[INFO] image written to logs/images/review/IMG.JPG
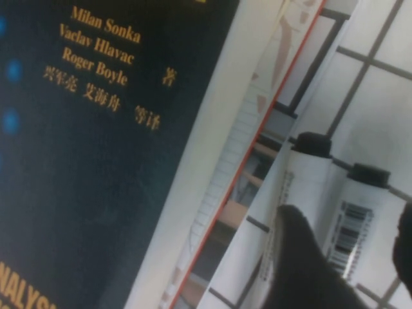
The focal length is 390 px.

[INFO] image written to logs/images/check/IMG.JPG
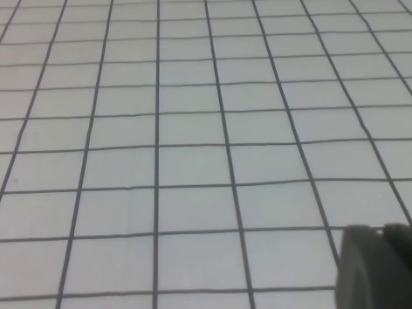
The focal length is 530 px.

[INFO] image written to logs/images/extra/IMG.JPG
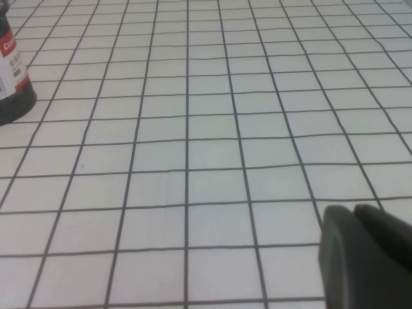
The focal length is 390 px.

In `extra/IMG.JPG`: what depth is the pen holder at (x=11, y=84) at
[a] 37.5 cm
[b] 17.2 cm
a
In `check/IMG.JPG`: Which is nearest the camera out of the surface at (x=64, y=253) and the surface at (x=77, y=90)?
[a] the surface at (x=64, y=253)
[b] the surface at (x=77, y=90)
a
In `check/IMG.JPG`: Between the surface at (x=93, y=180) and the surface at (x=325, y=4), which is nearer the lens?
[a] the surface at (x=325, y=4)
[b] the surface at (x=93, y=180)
b
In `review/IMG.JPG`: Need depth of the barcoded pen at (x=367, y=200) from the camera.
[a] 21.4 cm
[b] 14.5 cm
b
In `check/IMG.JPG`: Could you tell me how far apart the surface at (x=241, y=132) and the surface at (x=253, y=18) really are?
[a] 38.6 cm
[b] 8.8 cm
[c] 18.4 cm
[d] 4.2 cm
c
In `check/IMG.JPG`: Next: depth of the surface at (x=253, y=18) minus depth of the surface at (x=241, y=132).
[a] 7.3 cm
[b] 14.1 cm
b
